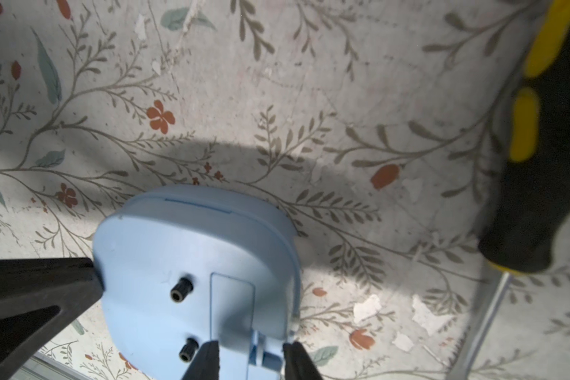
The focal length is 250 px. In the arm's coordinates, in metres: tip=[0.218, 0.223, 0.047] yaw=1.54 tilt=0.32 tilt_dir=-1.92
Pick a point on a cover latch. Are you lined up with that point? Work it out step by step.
Cover latch: pixel (260, 346)
Where the gripper would land: (260, 339)
Gap right in the picture ≈ 0.000 m
Gap up in the picture ≈ -0.005 m
Picture right, in the arm's axes = (cos(yaw), sin(yaw)) = (cos(1.54), sin(1.54)) = (0.031, 1.000)
Picture up, in the arm's axes = (-sin(yaw), cos(yaw)) = (-1.000, 0.031)
Move = gap right · picture right + gap up · picture up = 0.000 · (0.031, 1.000) + (-0.005) · (-1.000, 0.031) = (0.005, 0.000) m
Target = tip + move = (0.218, 0.223) + (0.005, 0.000) = (0.223, 0.223) m
Length of the move = √(0.005² + 0.000²) = 0.005 m
Lined up (within 0.02 m)? 0.005 < 0.02, so yes
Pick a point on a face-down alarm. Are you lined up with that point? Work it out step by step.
Face-down alarm: pixel (157, 257)
Where the gripper would land: (260, 339)
Gap right in the picture ≈ -0.043 m
Gap up in the picture ≈ 0.030 m
Picture right, in the arm's axes = (cos(yaw), sin(yaw)) = (cos(1.54), sin(1.54)) = (0.031, 1.000)
Picture up, in the arm's axes = (-sin(yaw), cos(yaw)) = (-1.000, 0.031)
Move = gap right · picture right + gap up · picture up = -0.043 · (0.031, 1.000) + 0.030 · (-1.000, 0.031) = (-0.031, -0.042) m
Target = tip + move = (0.218, 0.223) + (-0.031, -0.042) = (0.187, 0.181) m
Length of the move = √((-0.031)² + (-0.042)²) = 0.052 m
Lined up (within 0.02 m)? 0.052 ≥ 0.02, so no
